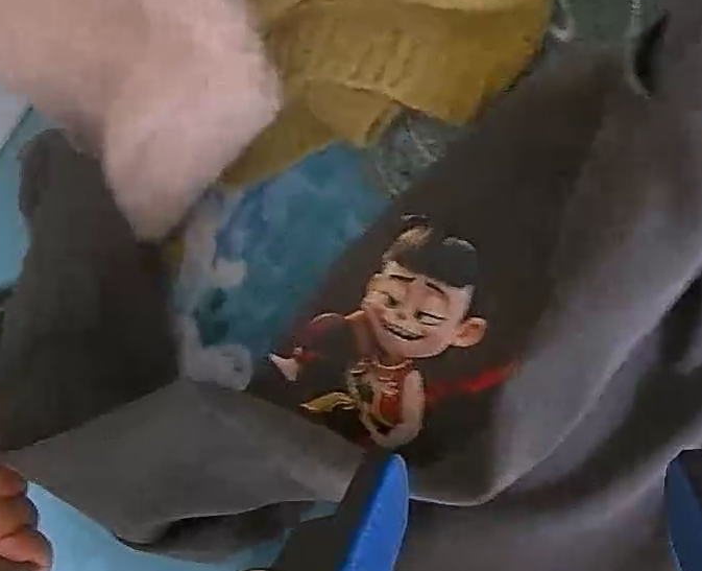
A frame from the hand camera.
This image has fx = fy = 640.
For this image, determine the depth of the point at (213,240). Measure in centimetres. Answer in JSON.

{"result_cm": 33.3}

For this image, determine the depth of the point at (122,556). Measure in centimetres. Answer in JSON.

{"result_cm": 40.1}

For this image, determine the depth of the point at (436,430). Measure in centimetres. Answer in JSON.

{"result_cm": 23.6}

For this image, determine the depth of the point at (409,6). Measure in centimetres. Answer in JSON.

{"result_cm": 23.9}

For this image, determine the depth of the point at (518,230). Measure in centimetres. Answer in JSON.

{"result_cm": 23.4}

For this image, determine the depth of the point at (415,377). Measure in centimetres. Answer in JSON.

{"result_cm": 24.5}

